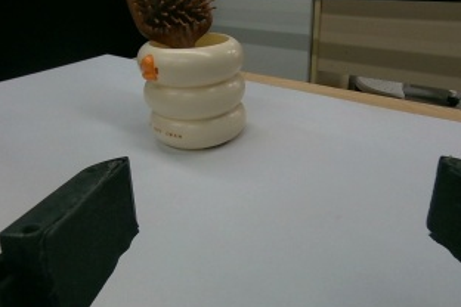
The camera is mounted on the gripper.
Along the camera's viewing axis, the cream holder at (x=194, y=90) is 11.6 in out.
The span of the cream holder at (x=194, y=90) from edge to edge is 3.8 in.
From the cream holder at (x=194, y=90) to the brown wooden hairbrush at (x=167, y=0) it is 3.7 in.
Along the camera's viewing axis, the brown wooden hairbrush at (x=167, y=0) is 12.0 in out.
